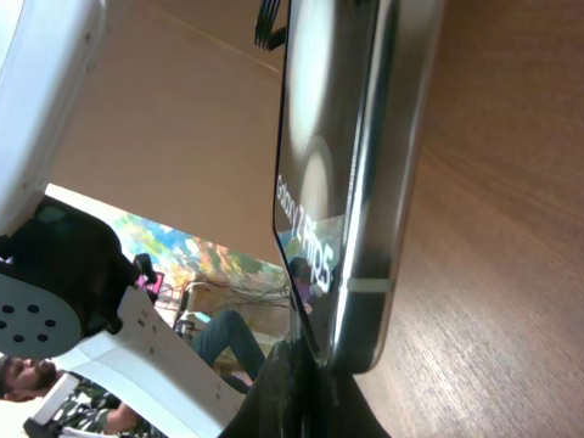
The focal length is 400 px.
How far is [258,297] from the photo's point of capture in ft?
8.730

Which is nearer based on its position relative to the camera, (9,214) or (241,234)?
(9,214)

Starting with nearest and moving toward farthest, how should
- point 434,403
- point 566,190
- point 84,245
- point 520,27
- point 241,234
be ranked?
point 84,245, point 566,190, point 434,403, point 520,27, point 241,234

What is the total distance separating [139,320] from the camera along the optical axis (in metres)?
0.307

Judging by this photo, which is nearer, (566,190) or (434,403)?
(566,190)

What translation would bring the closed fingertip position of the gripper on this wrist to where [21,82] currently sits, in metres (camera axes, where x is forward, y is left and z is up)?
(0.101, 0.135, 0.101)

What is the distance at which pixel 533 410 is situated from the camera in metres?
0.282

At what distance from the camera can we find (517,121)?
0.395 metres

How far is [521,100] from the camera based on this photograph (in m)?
0.399

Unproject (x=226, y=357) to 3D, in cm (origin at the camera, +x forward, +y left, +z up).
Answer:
(192.1, 31.0, -66.5)

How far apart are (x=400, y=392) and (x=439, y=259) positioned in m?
0.152

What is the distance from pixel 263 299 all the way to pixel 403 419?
2309 millimetres

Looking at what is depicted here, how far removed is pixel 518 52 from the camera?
42.8cm

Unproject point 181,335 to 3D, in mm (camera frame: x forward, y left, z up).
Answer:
(2094, 570, -606)

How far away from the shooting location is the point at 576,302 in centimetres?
27.8

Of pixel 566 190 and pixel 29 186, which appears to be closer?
pixel 29 186

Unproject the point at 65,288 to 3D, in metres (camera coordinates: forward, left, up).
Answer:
(0.247, 0.137, -0.042)

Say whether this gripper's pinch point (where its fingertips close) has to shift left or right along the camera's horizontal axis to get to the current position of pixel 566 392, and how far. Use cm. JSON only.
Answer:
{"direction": "right", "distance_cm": 18.7}

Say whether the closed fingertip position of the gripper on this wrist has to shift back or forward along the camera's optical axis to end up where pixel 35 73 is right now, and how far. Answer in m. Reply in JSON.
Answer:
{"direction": "forward", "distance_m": 0.101}

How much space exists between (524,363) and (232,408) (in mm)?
253

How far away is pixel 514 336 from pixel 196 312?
2.170 m

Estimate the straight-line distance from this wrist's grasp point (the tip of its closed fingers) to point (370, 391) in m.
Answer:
0.431

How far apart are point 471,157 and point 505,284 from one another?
16.4 cm

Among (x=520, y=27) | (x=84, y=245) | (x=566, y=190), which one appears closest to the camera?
(x=84, y=245)

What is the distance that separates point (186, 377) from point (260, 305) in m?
2.304

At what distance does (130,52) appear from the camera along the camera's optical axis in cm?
75.2

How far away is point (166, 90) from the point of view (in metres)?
0.784
